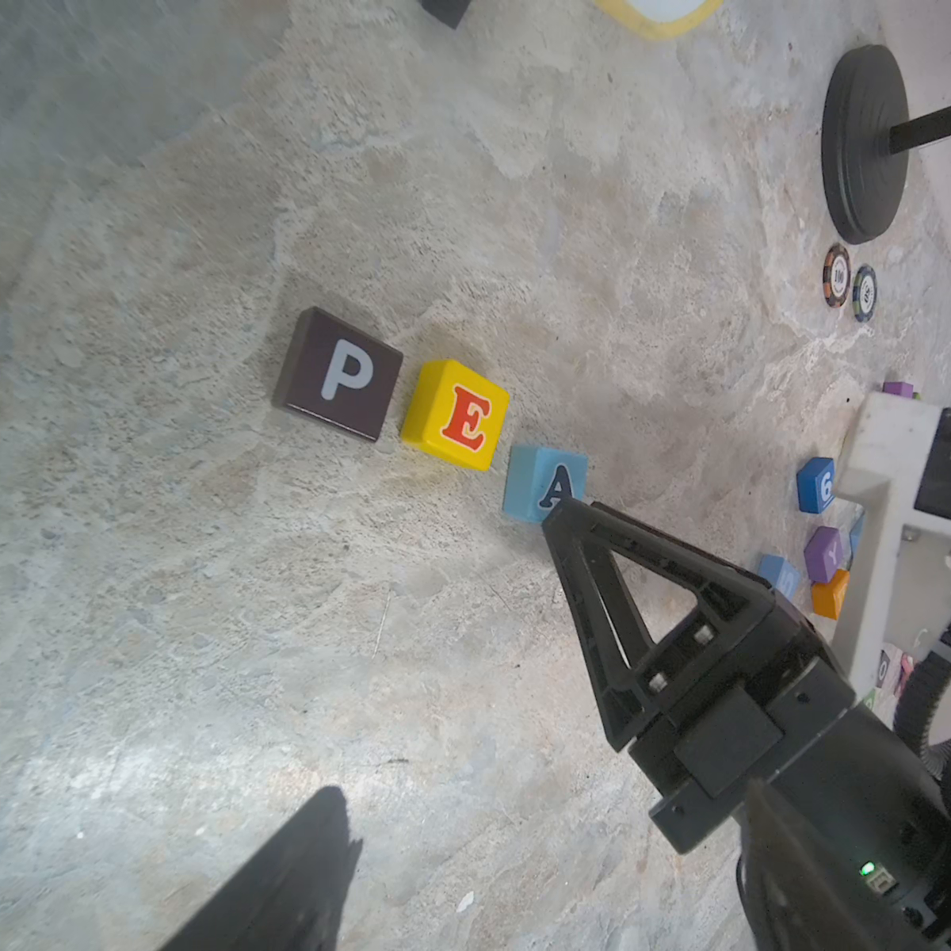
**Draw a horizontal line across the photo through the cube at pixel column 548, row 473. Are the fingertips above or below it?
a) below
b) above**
a) below

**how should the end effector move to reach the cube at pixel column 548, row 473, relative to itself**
Left: 0.0 inches, then up: 0.0 inches, then forward: 5.2 inches.

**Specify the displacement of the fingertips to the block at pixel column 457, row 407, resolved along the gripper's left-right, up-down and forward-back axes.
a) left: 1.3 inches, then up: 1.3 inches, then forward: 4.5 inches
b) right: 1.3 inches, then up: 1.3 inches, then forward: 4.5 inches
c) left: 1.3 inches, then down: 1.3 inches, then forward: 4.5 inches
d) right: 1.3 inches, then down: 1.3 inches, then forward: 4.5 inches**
a) left: 1.3 inches, then up: 1.3 inches, then forward: 4.5 inches

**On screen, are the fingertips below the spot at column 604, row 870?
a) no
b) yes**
a) no

